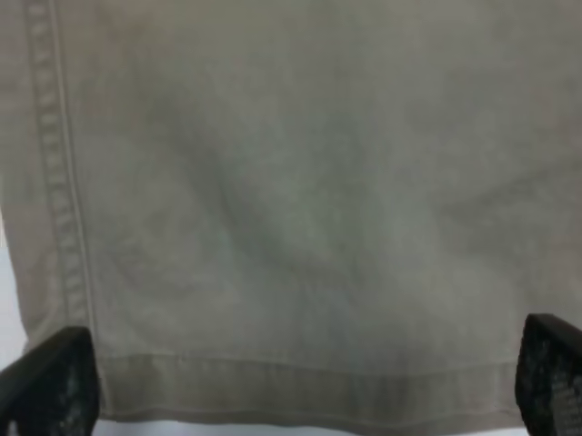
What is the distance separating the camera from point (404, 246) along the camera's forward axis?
0.193 metres

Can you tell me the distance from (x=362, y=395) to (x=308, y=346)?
0.029 m

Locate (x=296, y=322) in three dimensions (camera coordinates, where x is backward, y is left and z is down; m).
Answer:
(-0.195, -0.001, 0.037)

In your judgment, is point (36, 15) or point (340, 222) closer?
point (36, 15)

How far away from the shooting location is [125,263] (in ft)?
0.602

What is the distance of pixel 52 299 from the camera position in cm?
18.2

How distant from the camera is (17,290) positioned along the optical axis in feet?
0.602

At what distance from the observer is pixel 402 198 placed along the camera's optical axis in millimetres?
189

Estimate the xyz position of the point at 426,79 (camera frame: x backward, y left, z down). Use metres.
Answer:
(-0.179, -0.043, -0.045)

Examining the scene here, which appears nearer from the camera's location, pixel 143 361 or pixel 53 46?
pixel 53 46

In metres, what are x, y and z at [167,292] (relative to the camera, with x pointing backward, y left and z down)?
(-0.189, 0.043, 0.025)

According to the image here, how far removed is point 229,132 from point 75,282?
0.070 m

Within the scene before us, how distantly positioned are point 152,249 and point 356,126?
7.9cm

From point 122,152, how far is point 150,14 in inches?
1.66

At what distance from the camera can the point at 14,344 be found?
0.192 m

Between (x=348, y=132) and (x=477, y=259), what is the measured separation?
0.066 m

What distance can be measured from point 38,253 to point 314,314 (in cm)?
9.3

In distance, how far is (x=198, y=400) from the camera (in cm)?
20.2

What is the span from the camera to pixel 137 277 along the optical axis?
18.6cm

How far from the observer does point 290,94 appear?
0.567 ft
